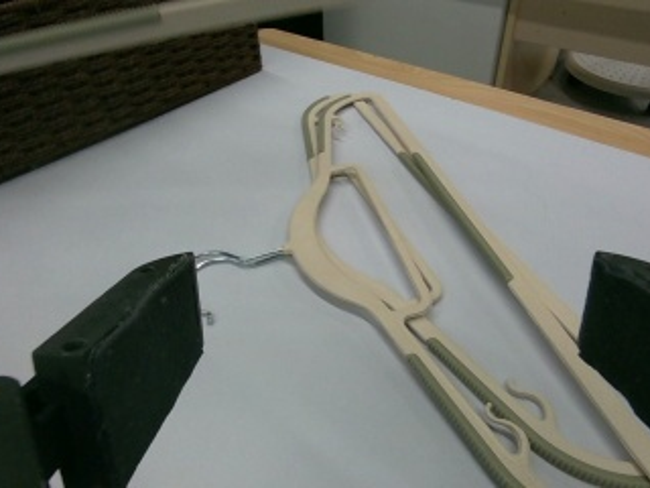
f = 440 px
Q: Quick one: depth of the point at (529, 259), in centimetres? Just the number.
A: 28.0
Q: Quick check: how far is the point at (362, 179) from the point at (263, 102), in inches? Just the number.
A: 7.4
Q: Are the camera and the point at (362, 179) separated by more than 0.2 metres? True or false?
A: True
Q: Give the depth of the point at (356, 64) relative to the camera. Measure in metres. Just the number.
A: 0.579
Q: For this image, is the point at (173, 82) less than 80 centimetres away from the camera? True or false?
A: True
